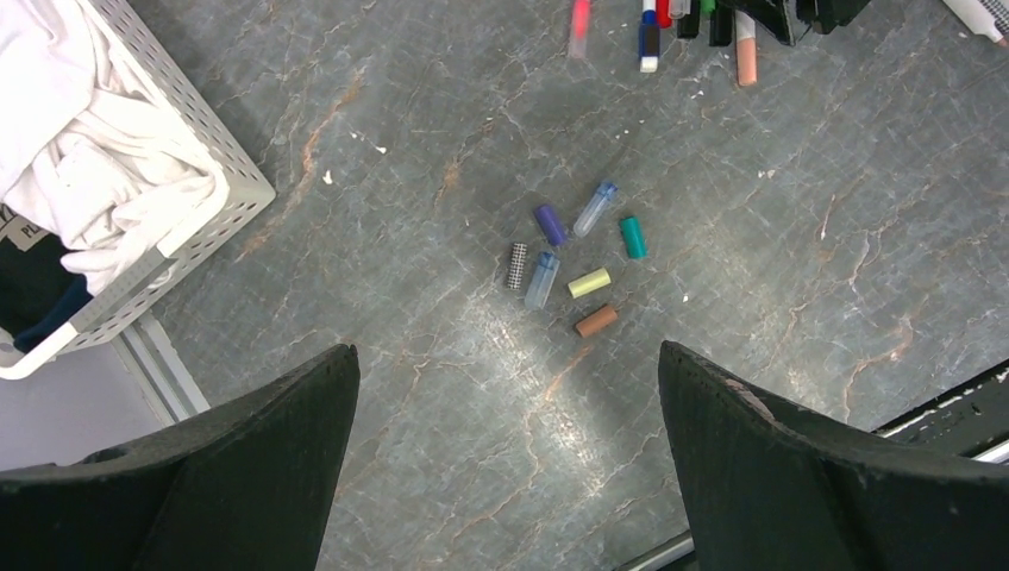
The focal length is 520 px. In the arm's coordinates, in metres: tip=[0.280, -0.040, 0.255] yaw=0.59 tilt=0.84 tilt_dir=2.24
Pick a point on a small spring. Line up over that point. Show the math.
Small spring: at (516, 268)
Going straight down, the gripper lands at: (535, 296)
Offset right in the picture ≈ -0.014 m
Offset up in the picture ≈ 0.022 m
Picture right, in the arm's axes = (cos(yaw), sin(yaw)) = (cos(0.59), sin(0.59)) = (0.831, 0.556)
Picture up, in the arm's axes = (-sin(yaw), cos(yaw)) = (-0.556, 0.831)
Move = offset right * picture right + offset up * picture up = -0.014 * (0.831, 0.556) + 0.022 * (-0.556, 0.831) = (-0.024, 0.010) m
Goal = tip + move = (0.280, -0.040) + (-0.024, 0.010) = (0.256, -0.030) m
Length of the move = sqrt((-0.024)^2 + 0.010^2) = 0.026 m
Lined up before the move (within 0.02 m)? 0.026 >= 0.02, so no
